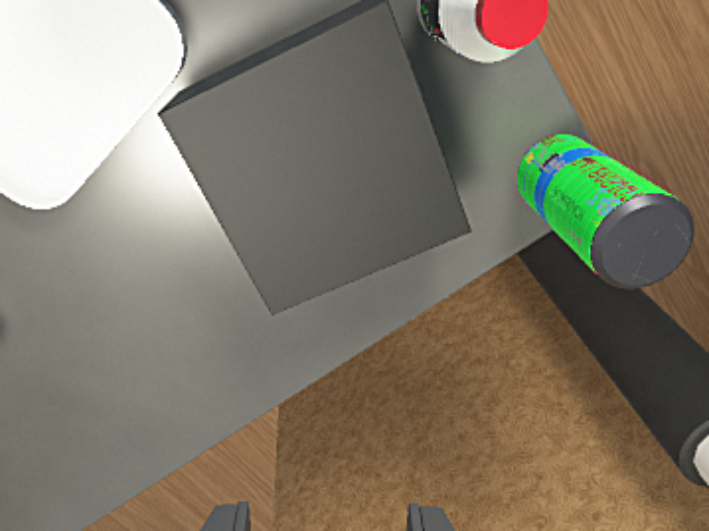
Question: how far apart the bottle at pixel column 482, row 4 and the box at pixel column 318, row 156
[A] 0.117 metres
[B] 0.031 metres
[C] 0.060 metres
Answer: A

Question: how far apart the tray at pixel column 12, row 48 and the can at pixel column 605, row 212
[A] 0.180 metres
[B] 0.254 metres
[C] 0.504 metres
[D] 0.358 metres
Answer: D

Question: how far apart the surface at column 555, row 241 and the surface at column 682, row 271
[A] 0.884 metres
[B] 0.552 metres
Answer: A

Question: how far apart the surface at column 16, row 484 and the surface at column 589, row 85
[A] 1.291 metres
[B] 2.617 metres
[C] 1.838 metres
[D] 0.906 metres
Answer: A

